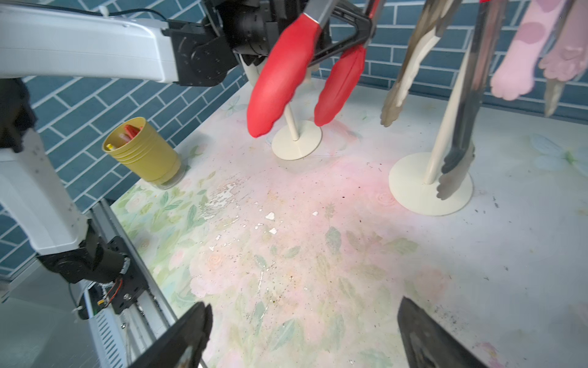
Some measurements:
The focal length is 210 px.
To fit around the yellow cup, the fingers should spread 11 cm.
